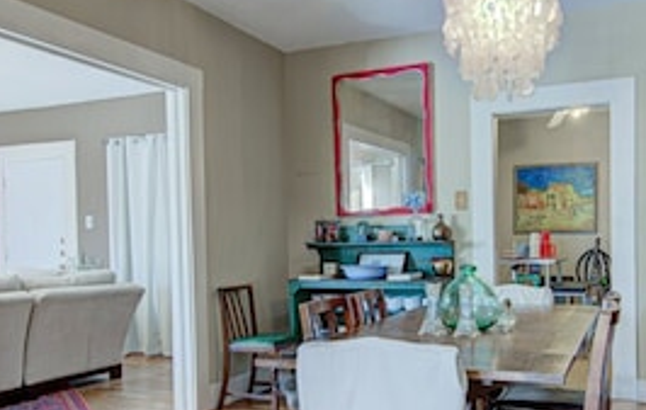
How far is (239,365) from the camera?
5.01m

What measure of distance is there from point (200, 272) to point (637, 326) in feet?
9.38

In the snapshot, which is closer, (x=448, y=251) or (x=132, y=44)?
(x=132, y=44)

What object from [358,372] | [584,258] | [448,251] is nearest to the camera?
[358,372]

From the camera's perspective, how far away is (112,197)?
728 centimetres

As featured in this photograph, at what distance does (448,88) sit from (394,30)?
1.84 ft

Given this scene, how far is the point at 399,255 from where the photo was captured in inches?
201

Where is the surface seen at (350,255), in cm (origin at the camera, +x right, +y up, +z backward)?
(22, -40, -533)

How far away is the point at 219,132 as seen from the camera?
16.2ft

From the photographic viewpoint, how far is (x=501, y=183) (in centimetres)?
821

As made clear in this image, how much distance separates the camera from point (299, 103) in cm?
572

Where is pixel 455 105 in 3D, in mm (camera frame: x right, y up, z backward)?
(950, 684, -5186)

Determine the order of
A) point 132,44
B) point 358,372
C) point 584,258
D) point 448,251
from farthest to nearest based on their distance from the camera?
1. point 584,258
2. point 448,251
3. point 132,44
4. point 358,372

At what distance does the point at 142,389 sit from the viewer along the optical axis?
17.4ft

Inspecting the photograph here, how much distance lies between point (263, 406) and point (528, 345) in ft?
9.36

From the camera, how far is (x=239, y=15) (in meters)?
4.92

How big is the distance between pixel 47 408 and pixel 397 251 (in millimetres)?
2618

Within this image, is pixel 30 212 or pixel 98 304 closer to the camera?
pixel 98 304

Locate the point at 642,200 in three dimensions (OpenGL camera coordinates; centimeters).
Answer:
(206, 2, -458)

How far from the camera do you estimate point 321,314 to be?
2.72 m

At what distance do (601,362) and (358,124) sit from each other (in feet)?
12.3

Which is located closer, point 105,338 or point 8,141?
point 105,338

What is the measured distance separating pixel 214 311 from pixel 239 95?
1548 mm
